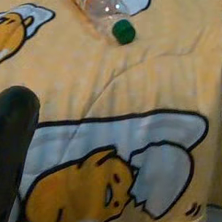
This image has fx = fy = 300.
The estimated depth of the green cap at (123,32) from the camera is 38.7 centimetres.
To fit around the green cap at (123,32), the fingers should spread 2.7 centimetres.
